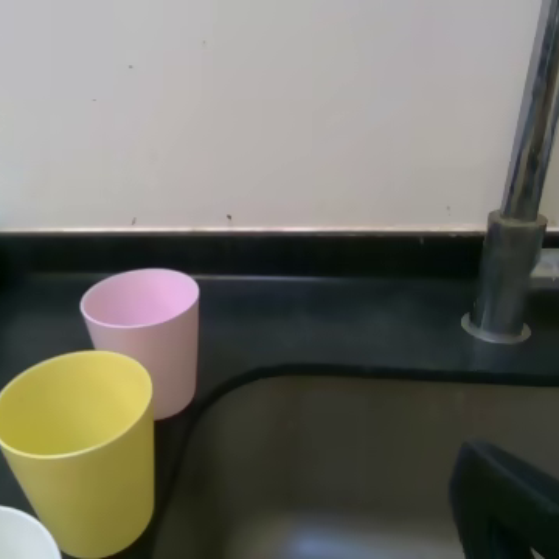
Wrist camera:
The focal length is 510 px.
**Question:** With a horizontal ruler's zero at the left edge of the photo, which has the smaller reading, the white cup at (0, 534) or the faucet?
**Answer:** the white cup

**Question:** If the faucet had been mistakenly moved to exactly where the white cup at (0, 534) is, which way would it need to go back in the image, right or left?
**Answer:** right

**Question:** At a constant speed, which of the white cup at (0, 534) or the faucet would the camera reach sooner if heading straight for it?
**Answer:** the white cup

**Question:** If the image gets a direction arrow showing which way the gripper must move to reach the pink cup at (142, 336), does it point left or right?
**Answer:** left

